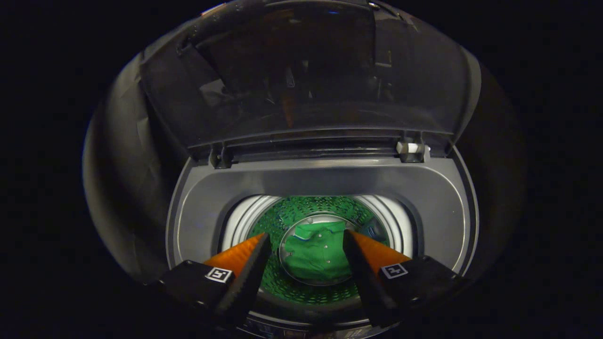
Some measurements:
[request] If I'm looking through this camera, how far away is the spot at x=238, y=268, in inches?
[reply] about 3.1 inches
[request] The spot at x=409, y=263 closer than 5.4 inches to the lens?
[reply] yep
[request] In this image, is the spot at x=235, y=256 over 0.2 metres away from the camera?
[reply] nope
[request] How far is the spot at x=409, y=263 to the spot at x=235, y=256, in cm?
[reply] about 13.3 centimetres
